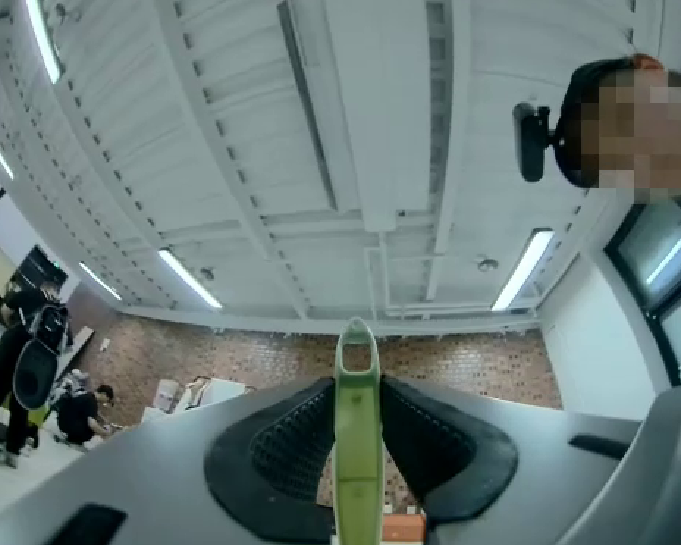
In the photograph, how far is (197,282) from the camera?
2645 mm

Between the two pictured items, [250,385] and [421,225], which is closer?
[421,225]

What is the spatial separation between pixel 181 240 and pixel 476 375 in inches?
166.10

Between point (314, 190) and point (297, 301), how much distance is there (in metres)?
1.715

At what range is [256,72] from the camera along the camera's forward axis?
120.0cm

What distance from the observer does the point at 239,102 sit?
1.368 metres

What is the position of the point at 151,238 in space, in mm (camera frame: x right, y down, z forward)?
(-2591, -450, 2540)

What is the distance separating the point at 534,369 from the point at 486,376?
0.709 m

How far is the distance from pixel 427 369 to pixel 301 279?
6.650 ft

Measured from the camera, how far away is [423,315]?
9.614 feet

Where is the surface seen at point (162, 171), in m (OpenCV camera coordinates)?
(-1.890, -1.053, 1.880)

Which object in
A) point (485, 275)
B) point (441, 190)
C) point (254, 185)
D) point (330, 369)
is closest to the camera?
point (441, 190)

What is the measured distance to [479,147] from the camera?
1392 mm

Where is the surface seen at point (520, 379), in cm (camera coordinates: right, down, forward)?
(223.0, 136.4, 214.5)

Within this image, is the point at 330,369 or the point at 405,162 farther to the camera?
the point at 330,369

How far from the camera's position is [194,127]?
135.3 cm

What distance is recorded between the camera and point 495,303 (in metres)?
2.149

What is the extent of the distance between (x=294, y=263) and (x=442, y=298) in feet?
6.658

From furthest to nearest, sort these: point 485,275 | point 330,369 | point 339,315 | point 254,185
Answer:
point 339,315 > point 330,369 > point 485,275 > point 254,185

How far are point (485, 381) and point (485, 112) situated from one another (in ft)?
9.265

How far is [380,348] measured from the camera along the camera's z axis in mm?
2879

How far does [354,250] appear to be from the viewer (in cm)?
243.1

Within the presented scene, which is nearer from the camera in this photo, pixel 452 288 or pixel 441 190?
pixel 441 190
